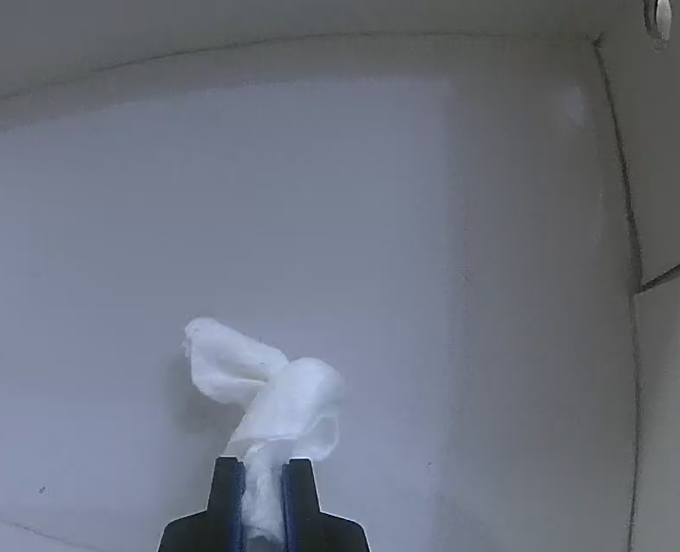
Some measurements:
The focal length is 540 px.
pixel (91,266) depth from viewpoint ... 20.1 cm
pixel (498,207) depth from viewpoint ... 18.2 cm
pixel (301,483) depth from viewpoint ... 10.6 cm
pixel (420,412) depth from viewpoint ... 16.6 cm
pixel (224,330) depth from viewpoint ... 15.3 cm
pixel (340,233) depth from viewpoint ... 18.8 cm
